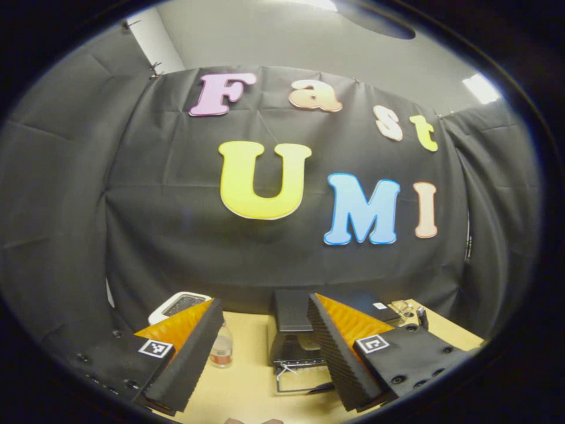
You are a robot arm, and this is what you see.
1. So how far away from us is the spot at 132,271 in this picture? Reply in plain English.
The spot at 132,271 appears at a camera distance of 0.584 metres.
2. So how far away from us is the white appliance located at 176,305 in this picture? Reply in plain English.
The white appliance located at 176,305 appears at a camera distance of 0.407 metres.
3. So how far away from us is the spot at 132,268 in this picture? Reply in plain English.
The spot at 132,268 appears at a camera distance of 0.585 metres.
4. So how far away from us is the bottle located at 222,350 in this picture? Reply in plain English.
The bottle located at 222,350 appears at a camera distance of 0.313 metres.
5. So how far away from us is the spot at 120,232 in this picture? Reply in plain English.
The spot at 120,232 appears at a camera distance of 0.576 metres.
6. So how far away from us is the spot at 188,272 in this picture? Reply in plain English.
The spot at 188,272 appears at a camera distance of 0.639 metres.
